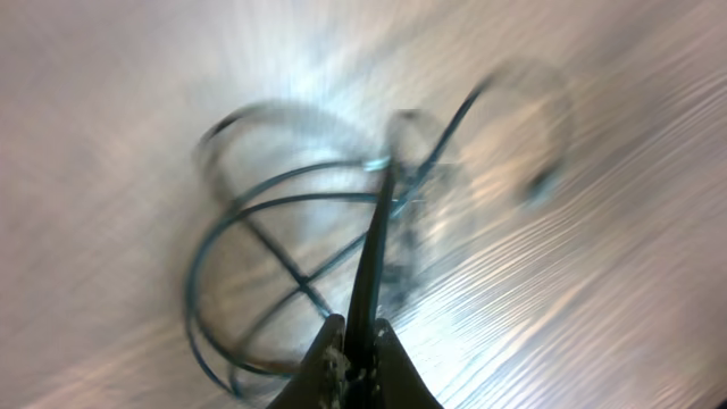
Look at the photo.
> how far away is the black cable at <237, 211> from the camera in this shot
Roughly 26.6cm.
